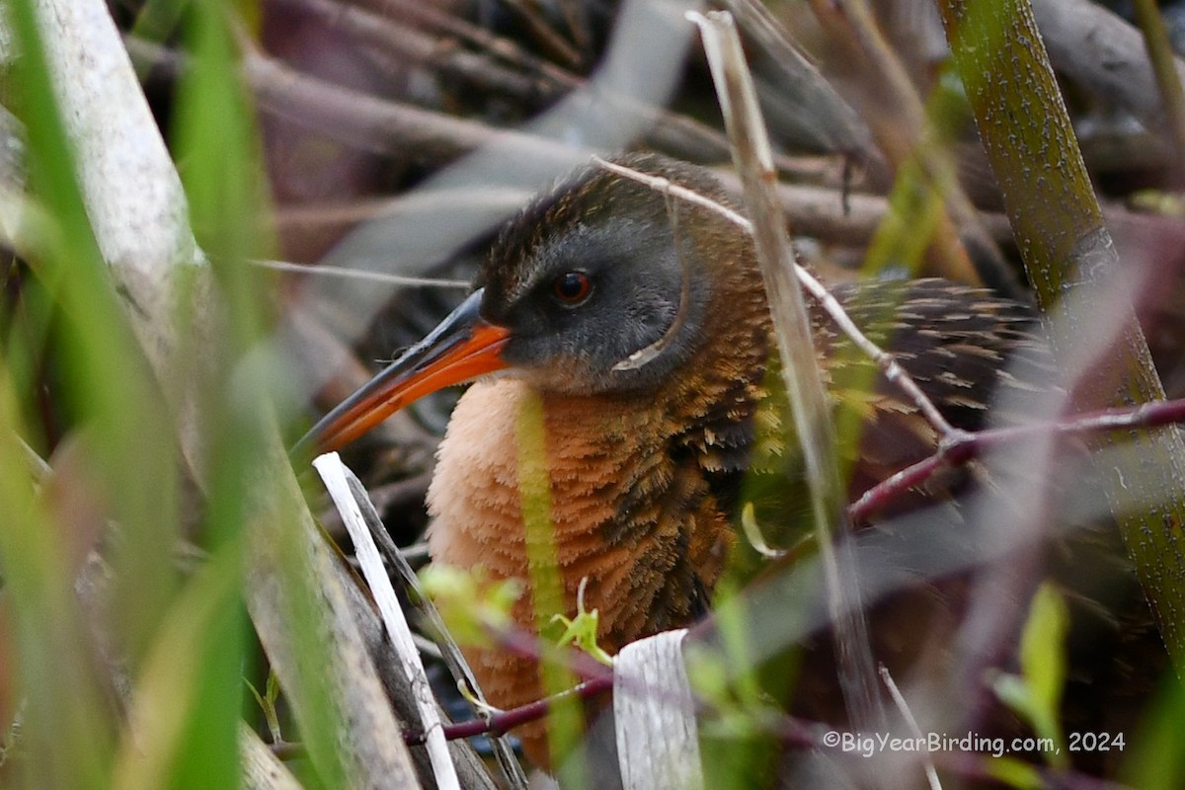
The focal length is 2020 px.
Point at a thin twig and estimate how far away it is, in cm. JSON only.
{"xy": [362, 275], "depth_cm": 36.7}
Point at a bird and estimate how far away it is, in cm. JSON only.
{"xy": [652, 396], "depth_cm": 33.7}
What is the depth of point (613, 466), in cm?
32.8
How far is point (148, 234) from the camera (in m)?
0.24
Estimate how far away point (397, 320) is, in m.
0.47
